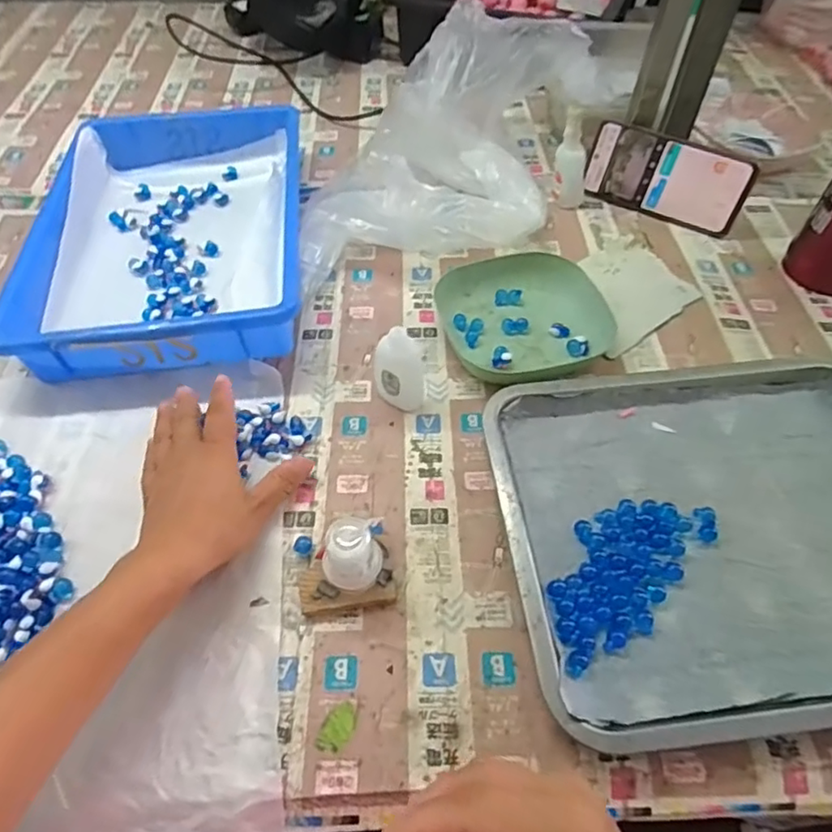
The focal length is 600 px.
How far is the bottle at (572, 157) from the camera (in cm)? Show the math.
Edge pixels: (574, 106), (566, 209)
Physical size parallel to the image plane ~ 11.0 cm
Size in pixels = sqrt((574 - 566)**2 + (209 - 106)**2) = 103 px
Distance = focal length * physical size / size in pixels = 600 * 11.0 / 103 = 64.1 cm
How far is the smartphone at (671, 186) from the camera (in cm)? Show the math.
Edge pixels: (590, 152), (745, 201)
Physical size parallel to the image plane ~ 17.2 cm
Size in pixels = sqrt((745 - 590)**2 + (201 - 152)**2) = 163 px
Distance = focal length * physical size / size in pixels = 600 * 17.2 / 163 = 63.3 cm
